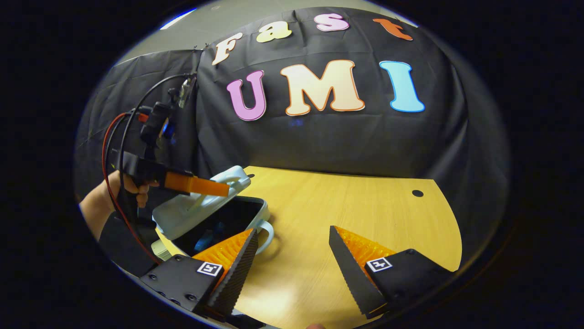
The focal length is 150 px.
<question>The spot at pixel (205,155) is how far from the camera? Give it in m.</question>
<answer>Its depth is about 0.992 meters.</answer>
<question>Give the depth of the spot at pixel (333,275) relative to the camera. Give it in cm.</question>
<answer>24.7 centimeters from the camera.</answer>
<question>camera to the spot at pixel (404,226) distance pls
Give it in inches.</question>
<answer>About 12.9 inches.</answer>
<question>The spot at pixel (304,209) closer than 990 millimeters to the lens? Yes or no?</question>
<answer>yes</answer>
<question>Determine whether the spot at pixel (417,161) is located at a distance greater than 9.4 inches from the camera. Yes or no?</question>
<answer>yes</answer>
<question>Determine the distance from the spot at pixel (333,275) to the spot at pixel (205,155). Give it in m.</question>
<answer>Close to 1.141 meters.</answer>
